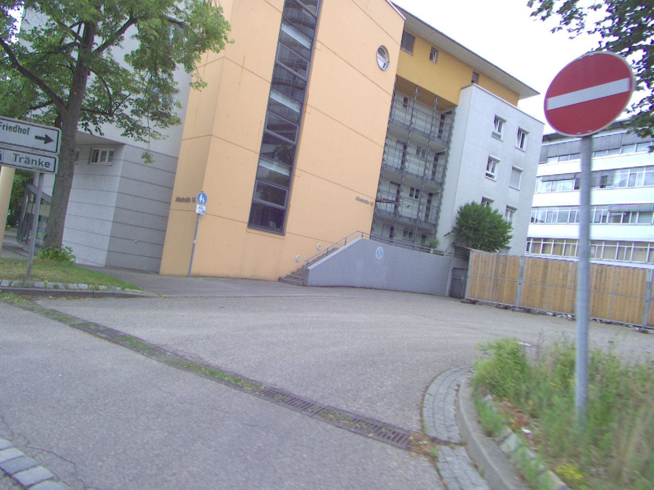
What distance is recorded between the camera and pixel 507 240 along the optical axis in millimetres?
24870

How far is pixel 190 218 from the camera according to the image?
14499 mm

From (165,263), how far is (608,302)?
54.4 feet

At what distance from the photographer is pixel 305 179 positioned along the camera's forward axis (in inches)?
699

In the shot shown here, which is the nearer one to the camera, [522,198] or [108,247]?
[108,247]

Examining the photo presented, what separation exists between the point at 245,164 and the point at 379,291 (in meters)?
7.95

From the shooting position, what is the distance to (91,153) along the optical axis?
1739 centimetres

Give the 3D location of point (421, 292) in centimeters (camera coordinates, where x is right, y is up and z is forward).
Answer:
(483, -236, 2089)

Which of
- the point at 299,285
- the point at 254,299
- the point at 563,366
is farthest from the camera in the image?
the point at 299,285

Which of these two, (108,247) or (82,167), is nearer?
(108,247)

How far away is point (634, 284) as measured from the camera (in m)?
14.8

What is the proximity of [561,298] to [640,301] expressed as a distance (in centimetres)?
239

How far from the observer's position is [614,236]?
4088cm

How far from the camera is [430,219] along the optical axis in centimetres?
2823

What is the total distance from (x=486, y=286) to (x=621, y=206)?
32.9 metres

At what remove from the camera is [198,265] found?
47.0 feet

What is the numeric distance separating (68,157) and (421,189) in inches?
880

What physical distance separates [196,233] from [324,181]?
22.8ft

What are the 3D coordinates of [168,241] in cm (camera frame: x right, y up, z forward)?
(-615, 12, 1544)

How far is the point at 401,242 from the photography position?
25315mm

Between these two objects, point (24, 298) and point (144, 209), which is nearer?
point (24, 298)

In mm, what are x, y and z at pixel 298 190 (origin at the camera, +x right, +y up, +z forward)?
(-1240, 2269, 17542)

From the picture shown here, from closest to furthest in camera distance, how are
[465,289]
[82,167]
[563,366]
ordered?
[563,366] → [82,167] → [465,289]
